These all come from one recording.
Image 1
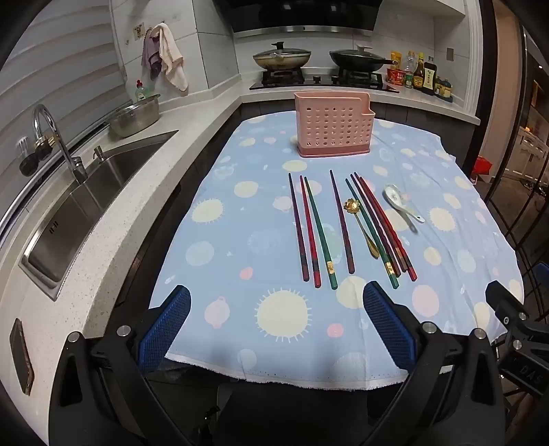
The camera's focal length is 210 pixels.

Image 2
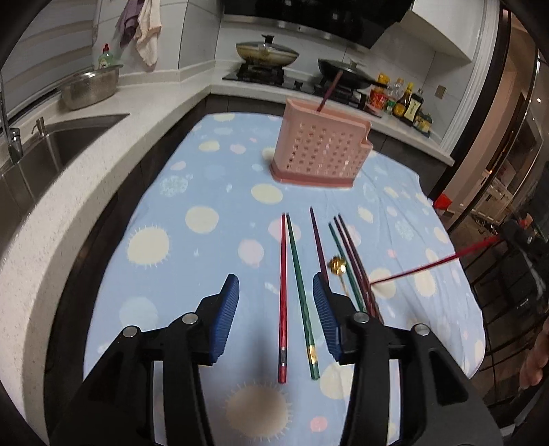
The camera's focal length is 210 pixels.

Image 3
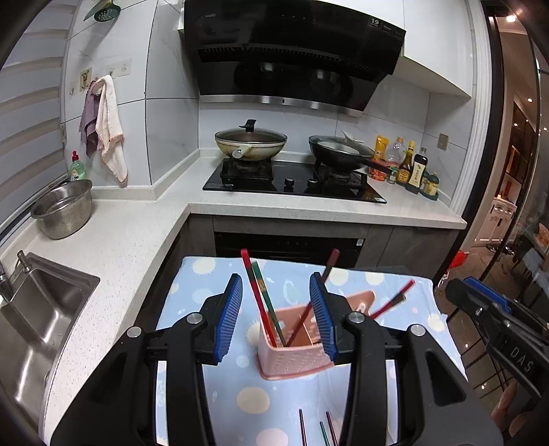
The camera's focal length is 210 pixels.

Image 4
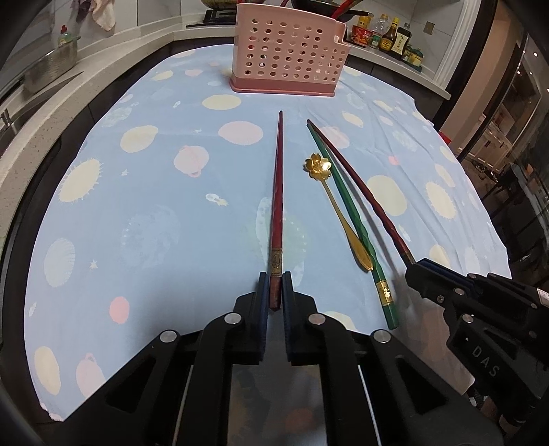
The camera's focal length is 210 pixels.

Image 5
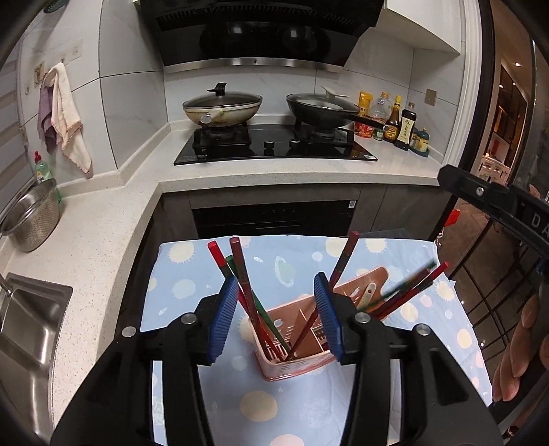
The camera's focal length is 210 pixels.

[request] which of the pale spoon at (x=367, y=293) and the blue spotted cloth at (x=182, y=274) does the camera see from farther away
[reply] the blue spotted cloth
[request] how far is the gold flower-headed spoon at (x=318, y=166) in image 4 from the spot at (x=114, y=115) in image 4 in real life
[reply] 297 mm
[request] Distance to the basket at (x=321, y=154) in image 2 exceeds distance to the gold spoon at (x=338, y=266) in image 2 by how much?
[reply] 81 mm
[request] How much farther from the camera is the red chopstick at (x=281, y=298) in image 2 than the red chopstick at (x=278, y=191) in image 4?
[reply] 62 mm
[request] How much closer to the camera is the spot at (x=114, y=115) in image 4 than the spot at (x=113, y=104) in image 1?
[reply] 472 mm
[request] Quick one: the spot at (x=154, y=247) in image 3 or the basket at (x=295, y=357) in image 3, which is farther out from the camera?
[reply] the spot at (x=154, y=247) in image 3
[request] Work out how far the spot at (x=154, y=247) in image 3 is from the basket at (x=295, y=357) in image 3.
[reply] 412 mm
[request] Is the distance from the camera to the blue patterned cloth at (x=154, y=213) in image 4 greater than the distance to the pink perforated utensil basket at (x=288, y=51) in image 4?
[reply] no
